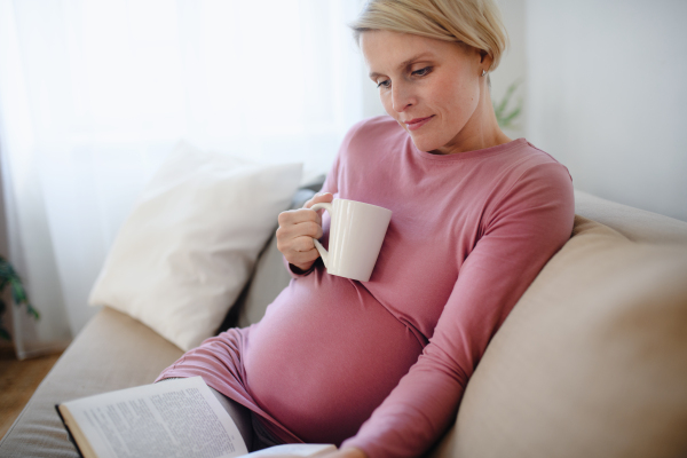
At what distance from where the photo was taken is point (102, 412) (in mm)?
683

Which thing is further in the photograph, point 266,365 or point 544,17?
point 544,17

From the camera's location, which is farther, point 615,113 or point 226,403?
point 615,113

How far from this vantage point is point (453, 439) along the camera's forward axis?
615 millimetres

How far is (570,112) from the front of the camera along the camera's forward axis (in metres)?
1.29

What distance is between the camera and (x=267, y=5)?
177cm

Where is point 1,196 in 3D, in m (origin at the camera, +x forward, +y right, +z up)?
(1.92, -1.43, 0.14)

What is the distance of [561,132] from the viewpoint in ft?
4.50

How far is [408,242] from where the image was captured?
83 cm

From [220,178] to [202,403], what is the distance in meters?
0.78

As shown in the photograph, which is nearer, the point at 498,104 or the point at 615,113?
the point at 615,113

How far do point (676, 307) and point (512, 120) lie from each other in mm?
1344

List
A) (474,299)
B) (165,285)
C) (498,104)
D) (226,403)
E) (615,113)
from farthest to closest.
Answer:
(498,104) → (165,285) → (615,113) → (226,403) → (474,299)

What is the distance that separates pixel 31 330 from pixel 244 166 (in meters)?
1.45

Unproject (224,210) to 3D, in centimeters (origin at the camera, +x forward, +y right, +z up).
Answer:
(133, -34, 5)

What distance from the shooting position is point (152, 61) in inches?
71.7

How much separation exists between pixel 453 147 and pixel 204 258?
758 mm

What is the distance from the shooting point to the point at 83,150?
1898 millimetres

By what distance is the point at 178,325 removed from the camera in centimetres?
124

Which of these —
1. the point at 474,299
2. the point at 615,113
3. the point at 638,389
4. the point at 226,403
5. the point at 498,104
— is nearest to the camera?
the point at 638,389

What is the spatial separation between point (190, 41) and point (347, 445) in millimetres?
1684

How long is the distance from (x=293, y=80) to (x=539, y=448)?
5.34 ft

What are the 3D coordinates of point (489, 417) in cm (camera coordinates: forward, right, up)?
(58, 18, -24)
